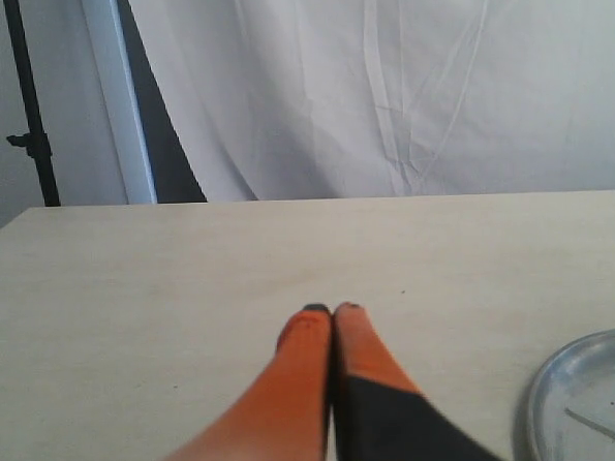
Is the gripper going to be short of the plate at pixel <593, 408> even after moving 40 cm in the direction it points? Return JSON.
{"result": false}
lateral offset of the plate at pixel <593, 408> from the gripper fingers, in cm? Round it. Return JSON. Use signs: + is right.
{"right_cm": 17}
